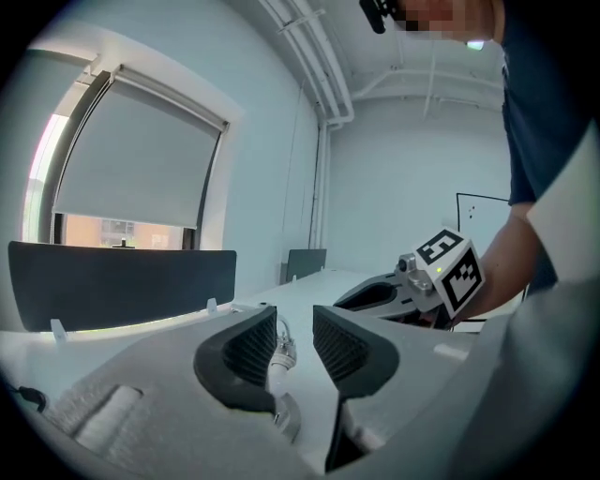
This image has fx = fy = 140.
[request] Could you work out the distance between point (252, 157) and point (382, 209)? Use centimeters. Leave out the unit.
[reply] 148.7
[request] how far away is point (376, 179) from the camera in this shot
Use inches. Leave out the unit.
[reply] 61.0
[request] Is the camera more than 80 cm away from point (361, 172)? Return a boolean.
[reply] True
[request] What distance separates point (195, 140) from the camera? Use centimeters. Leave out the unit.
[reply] 57.1
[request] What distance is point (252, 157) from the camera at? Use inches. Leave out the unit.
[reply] 28.3
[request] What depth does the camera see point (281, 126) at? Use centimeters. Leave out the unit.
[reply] 92.1
